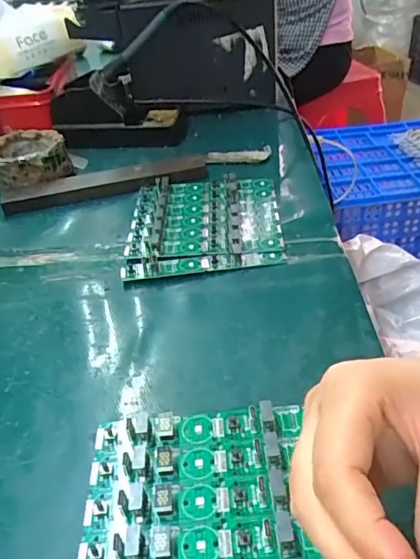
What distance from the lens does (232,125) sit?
0.69 metres

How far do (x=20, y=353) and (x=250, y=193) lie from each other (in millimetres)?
268

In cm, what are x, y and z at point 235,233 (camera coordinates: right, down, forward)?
(2.3, -4.1, 45.6)

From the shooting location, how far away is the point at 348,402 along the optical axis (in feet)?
0.60

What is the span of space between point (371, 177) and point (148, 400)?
1.00 m

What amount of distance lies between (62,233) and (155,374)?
0.675 feet

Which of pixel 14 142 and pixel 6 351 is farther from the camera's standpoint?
pixel 14 142

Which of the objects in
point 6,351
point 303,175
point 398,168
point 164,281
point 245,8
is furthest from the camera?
point 398,168

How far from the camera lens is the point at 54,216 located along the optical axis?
519 mm

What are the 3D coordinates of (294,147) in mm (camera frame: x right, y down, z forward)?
(100, -156, 611)

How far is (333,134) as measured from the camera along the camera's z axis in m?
1.40

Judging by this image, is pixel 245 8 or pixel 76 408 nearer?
pixel 76 408

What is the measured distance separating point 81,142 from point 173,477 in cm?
47.6

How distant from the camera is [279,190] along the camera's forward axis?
0.53 meters

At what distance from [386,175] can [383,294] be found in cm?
30.9

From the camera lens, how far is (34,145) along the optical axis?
0.60 m

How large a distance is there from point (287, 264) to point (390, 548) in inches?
11.50

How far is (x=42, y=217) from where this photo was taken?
51.9 centimetres

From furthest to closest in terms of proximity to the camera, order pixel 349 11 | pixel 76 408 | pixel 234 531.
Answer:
pixel 349 11 > pixel 76 408 > pixel 234 531

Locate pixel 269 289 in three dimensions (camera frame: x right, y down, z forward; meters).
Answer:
(0.047, 0.008, 0.410)

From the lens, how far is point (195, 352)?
36.5 cm

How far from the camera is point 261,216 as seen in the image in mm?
486

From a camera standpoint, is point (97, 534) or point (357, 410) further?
point (97, 534)
